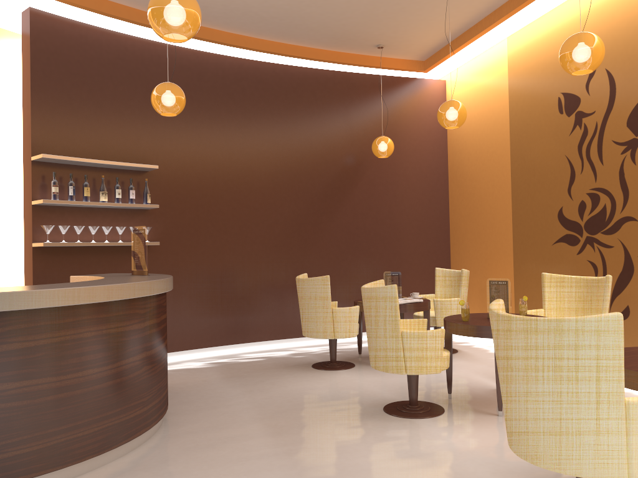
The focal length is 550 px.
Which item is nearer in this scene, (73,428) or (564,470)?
(564,470)

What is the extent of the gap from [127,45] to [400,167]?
3.98m

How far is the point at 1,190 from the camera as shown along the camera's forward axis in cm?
603

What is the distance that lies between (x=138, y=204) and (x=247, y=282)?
5.77 ft

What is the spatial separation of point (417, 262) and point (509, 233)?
1605 mm

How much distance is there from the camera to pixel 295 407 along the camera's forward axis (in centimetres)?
451

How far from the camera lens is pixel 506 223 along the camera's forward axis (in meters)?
6.93

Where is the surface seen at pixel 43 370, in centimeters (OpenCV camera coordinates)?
(-151, 72, 303)

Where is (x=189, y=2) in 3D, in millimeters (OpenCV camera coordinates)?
(-712, -1305, 3041)

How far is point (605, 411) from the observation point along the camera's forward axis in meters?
2.15

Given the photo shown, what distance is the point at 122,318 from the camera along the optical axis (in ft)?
11.4

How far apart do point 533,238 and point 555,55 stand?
205 cm

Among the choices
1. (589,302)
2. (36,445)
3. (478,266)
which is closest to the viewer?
(36,445)

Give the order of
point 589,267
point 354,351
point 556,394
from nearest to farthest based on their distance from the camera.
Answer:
point 556,394 < point 589,267 < point 354,351

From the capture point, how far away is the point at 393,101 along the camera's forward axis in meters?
8.06

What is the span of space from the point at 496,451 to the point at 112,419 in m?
2.38

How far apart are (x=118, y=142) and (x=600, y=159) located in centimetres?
510

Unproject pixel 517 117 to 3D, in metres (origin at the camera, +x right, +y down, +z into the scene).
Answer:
(2.41, -1.48, 6.70)

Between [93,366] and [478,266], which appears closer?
[93,366]

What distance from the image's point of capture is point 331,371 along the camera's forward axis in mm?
5818

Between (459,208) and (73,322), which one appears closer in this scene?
(73,322)

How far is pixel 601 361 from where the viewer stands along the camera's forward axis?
2132 millimetres

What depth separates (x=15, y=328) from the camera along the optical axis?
2933 millimetres
